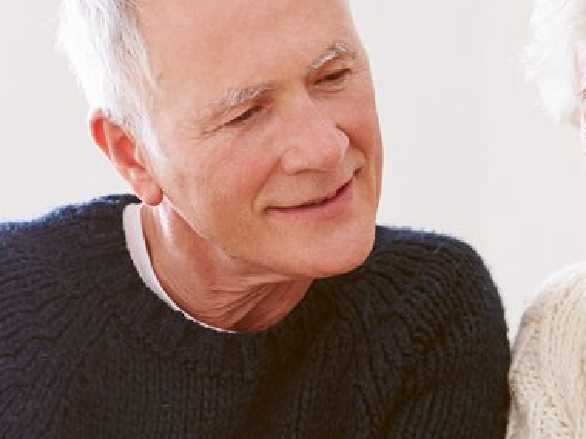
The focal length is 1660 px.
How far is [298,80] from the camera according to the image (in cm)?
135

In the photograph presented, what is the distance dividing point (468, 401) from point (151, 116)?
0.37 metres

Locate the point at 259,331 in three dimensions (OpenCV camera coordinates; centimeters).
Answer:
(-3, 10, 149)

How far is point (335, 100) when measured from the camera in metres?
1.39

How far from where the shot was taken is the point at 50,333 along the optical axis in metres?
1.48

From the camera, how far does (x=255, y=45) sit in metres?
1.34

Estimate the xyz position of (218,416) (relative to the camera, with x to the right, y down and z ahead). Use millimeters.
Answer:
(-65, 174, 1469)

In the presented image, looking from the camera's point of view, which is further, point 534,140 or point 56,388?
point 534,140

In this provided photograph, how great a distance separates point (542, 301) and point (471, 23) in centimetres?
277

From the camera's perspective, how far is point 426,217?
4.22 meters

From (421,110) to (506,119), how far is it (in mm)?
225

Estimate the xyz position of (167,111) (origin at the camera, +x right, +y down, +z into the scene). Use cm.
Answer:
(-10, -9, 139)

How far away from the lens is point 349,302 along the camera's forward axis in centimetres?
151

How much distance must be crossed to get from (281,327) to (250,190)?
0.55ft

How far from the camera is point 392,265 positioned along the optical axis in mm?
1521

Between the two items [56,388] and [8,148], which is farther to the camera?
[8,148]

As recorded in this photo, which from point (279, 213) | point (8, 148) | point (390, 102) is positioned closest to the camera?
point (279, 213)

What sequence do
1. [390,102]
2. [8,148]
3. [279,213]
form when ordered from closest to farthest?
[279,213], [8,148], [390,102]

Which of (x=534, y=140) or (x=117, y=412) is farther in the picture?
(x=534, y=140)

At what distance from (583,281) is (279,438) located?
1.09ft

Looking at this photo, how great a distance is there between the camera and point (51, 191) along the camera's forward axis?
11.5 ft

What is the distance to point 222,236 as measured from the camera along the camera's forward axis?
1422 mm

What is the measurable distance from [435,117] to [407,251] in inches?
107
